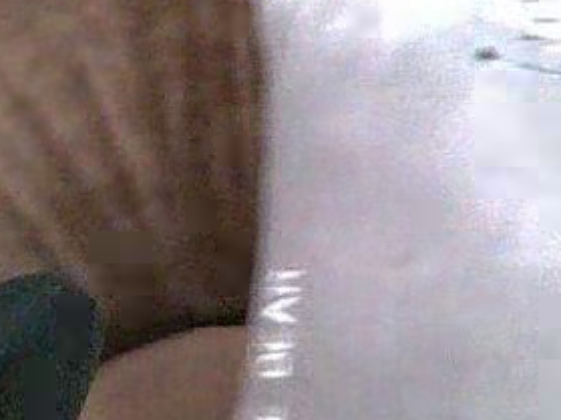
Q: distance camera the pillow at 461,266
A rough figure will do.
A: Roughly 444 millimeters.
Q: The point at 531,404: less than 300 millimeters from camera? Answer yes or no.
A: No.
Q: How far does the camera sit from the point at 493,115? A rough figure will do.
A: Roughly 465 millimeters.
